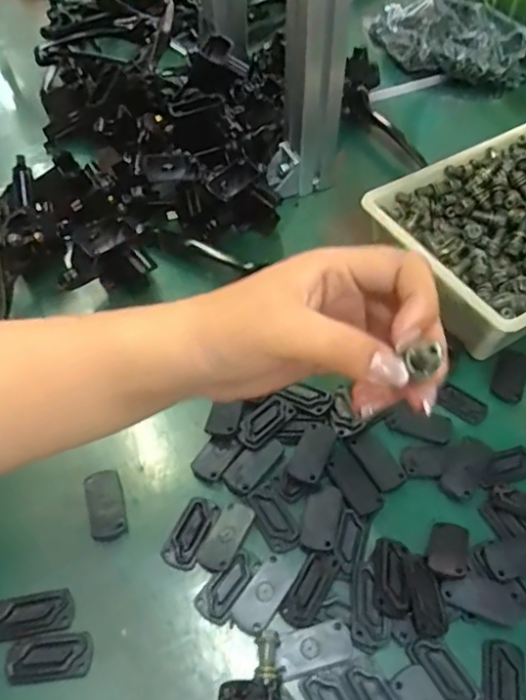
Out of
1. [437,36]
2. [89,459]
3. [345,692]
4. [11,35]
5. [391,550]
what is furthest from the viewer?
[11,35]

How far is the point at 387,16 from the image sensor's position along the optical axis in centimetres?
75.6

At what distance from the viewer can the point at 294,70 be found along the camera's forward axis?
1.688ft

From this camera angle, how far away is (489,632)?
1.170ft

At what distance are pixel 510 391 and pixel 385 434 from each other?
0.109m

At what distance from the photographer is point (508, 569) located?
36.8cm

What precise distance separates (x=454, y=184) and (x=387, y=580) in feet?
1.129

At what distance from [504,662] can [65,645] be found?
0.857 feet

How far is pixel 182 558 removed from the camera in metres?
0.382

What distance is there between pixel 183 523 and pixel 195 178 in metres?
0.305

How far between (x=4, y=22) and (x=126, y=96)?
0.434 m

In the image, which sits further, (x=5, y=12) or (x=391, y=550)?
(x=5, y=12)

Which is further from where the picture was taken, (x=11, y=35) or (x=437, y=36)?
(x=11, y=35)

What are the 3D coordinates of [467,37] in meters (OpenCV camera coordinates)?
(0.248, -0.378, 0.718)

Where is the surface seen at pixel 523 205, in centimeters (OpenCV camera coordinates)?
(22.1, -12.3, 49.9)

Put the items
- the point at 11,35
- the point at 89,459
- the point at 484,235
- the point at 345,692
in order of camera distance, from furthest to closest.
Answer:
the point at 11,35 > the point at 484,235 > the point at 89,459 > the point at 345,692

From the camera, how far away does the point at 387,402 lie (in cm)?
27.3

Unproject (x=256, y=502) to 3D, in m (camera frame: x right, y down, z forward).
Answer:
(-0.004, 0.106, 0.403)

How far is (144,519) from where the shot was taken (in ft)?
1.314

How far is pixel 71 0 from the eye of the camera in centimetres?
77.9

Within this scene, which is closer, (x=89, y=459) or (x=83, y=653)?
(x=83, y=653)

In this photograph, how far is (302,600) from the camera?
14.19 inches

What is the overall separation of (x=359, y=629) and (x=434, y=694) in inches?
2.10
